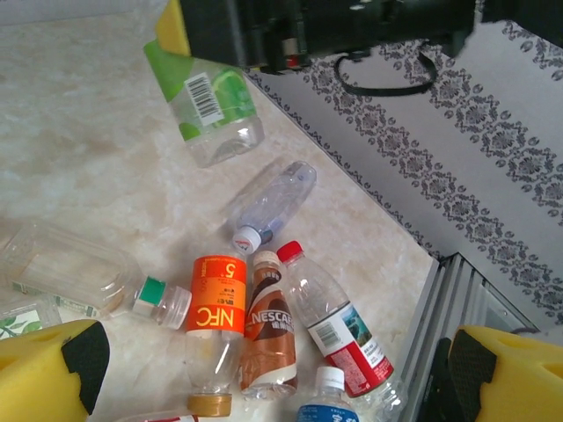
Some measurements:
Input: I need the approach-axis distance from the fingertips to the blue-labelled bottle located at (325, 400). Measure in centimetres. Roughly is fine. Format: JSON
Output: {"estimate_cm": 16}
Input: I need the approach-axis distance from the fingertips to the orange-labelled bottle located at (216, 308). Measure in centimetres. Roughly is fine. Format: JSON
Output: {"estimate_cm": 19}
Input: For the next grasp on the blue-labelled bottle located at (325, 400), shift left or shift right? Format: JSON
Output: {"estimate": "right"}
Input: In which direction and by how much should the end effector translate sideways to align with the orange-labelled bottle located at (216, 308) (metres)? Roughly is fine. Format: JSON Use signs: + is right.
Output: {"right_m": -0.06}
